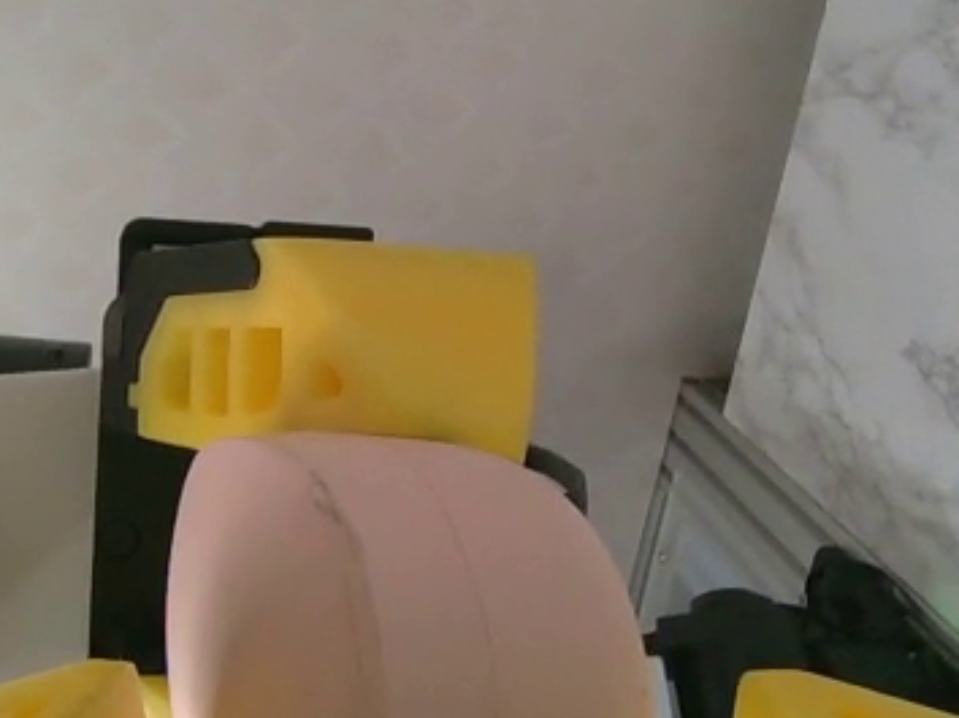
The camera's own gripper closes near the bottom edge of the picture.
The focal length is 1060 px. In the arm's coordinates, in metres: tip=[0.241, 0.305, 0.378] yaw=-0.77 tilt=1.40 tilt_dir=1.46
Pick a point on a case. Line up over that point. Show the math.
Case: pixel (394, 703)
Where the gripper would land: (449, 697)
Error right in the picture ≈ 0.023 m (as if seen from straight overhead; perspective puts the point's pixel left of the landing spot)
Error up in the picture ≈ -0.002 m
Picture right, in the arm's axes = (cos(yaw), sin(yaw)) = (cos(-0.77), sin(-0.77)) = (0.718, -0.696)
Picture up, in the arm's axes = (-sin(yaw), cos(yaw)) = (0.696, 0.718)
Move = error right * picture right + error up * picture up = 0.023 * (0.718, -0.696) + (-0.002) * (0.696, 0.718) = (0.015, -0.017) m
Target = tip + move = (0.241, 0.305) + (0.015, -0.017) = (0.256, 0.288) m
Distance to move = sqrt(0.015^2 + (-0.017)^2) = 0.023 m
Lined up before the move (within 0.02 m)? 0.023 >= 0.02, so no
